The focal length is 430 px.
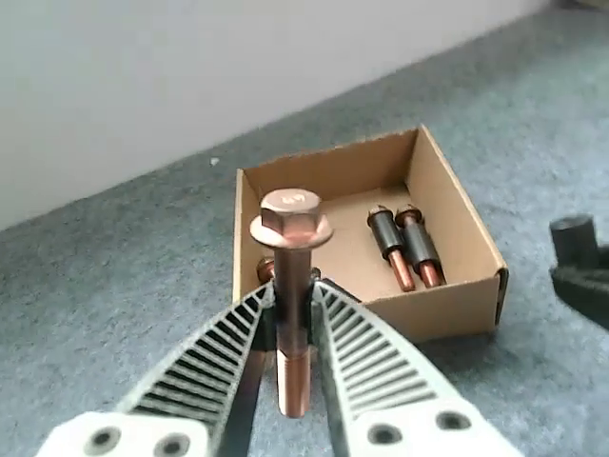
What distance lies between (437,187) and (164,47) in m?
0.290

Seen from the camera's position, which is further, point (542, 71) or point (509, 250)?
point (542, 71)

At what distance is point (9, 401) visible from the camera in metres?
0.298

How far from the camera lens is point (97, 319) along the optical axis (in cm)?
33.6

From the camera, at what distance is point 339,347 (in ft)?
0.319

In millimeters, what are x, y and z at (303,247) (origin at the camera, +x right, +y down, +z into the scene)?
(0, 5, 106)

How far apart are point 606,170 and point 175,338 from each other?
35.1 centimetres

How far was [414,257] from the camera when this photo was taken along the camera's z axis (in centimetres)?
29.5

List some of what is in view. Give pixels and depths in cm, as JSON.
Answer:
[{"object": "upright bolt", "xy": [291, 270], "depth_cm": 11.2}]

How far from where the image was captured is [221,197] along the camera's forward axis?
0.417m

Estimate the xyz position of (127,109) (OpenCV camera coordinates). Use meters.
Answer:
(-0.178, -0.120, 0.432)

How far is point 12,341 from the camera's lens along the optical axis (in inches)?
13.31

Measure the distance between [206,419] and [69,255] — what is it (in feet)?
1.239

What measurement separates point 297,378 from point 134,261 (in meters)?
0.291

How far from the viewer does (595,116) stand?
1.262ft

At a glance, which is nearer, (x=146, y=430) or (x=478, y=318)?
(x=146, y=430)

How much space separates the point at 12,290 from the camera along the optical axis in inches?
15.04

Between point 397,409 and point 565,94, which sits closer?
point 397,409
